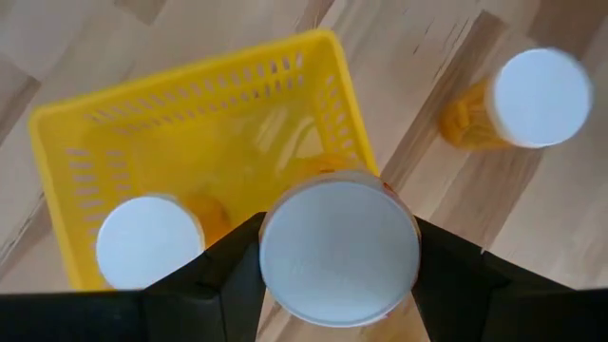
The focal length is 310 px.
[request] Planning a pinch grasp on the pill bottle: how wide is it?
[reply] approx. 0.046 meters
